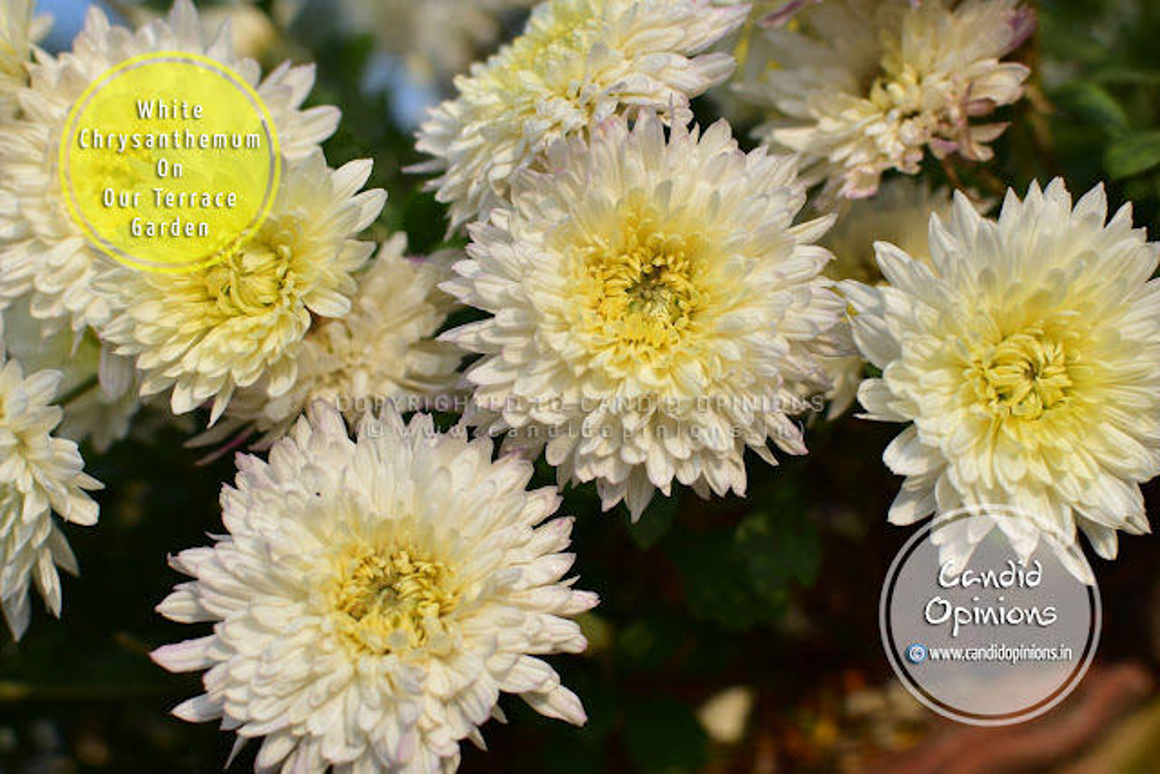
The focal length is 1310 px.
Query: How wide should I open the fingers to get around the yellow flower center @ (642, 290) in inches? Roughly is fine.
Result: 1 inch.
